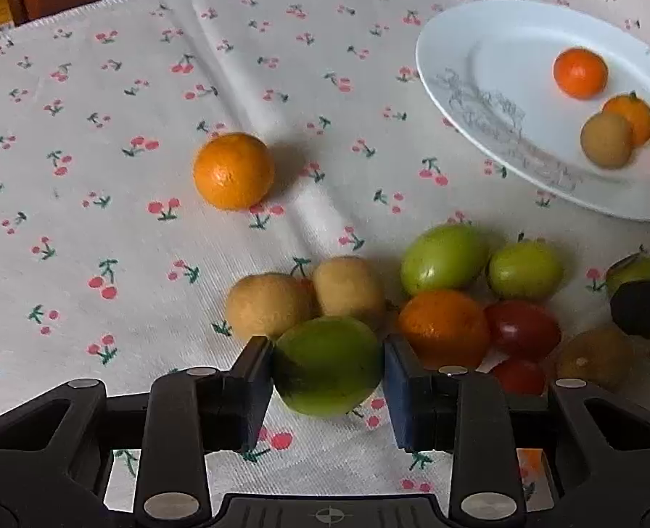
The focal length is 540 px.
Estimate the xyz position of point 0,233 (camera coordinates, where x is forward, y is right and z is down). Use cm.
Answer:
(21.1, -14.5, -1.1)

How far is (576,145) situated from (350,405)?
0.197m

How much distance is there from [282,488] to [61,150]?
0.629 feet

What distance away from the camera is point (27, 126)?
25.3cm

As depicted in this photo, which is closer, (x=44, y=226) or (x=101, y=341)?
(x=101, y=341)

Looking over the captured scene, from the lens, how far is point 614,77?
303 mm

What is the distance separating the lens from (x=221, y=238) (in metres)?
0.219

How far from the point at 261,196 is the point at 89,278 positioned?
0.256 ft

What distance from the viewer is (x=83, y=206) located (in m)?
0.224

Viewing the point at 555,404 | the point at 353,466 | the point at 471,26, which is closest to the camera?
the point at 555,404

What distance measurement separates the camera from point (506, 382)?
0.170 m

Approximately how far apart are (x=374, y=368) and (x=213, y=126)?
16.3 cm

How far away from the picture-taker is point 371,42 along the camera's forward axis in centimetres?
30.9

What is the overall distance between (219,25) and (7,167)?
0.157m

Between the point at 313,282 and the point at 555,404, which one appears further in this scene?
the point at 313,282

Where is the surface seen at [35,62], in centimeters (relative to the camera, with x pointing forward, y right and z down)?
(28.5, -18.1, -12.1)

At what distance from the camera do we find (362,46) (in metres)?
0.307

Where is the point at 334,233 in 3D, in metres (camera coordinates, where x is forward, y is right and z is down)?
(0.222, 0.004, -0.012)

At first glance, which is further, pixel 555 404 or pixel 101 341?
pixel 101 341

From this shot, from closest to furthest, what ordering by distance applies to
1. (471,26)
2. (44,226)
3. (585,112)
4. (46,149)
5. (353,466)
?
1. (353,466)
2. (44,226)
3. (46,149)
4. (585,112)
5. (471,26)

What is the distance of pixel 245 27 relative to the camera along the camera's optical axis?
1.012 ft

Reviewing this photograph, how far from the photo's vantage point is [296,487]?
0.162 meters

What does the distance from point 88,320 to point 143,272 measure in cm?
3.0
